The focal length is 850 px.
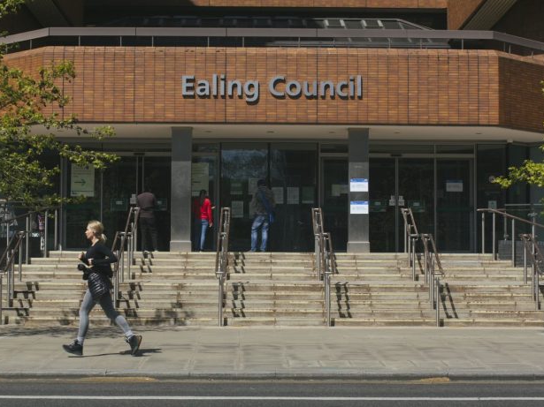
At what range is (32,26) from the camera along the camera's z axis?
25059mm

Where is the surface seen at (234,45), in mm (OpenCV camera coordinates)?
(-930, -3965, 21223)

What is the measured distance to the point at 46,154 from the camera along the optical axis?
74.4ft

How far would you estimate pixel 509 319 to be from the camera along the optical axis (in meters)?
15.6

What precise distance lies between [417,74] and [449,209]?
475cm

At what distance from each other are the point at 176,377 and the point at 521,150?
54.0ft

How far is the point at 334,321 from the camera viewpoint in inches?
600

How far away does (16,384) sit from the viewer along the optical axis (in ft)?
30.8

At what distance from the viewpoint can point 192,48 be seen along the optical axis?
64.7 ft

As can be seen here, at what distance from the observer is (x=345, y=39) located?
2208 cm

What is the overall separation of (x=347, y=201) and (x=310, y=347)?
11.1 meters

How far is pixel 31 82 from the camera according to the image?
13362mm

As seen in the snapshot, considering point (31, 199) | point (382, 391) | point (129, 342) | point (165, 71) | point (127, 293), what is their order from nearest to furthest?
1. point (382, 391)
2. point (129, 342)
3. point (31, 199)
4. point (127, 293)
5. point (165, 71)

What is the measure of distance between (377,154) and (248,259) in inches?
241

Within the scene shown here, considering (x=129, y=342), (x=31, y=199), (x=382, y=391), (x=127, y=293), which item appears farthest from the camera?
(x=127, y=293)

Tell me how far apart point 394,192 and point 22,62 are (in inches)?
403

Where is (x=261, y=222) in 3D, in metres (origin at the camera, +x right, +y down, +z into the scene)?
(-0.25, 0.46, 20.15)

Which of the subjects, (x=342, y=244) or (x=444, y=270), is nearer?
(x=444, y=270)

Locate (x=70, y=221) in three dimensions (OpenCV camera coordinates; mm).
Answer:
(-5351, 469, 22427)

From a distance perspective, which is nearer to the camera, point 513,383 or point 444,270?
point 513,383

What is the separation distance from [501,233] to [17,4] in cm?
1209

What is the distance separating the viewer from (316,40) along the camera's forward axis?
814 inches

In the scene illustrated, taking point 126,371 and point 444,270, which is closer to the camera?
point 126,371
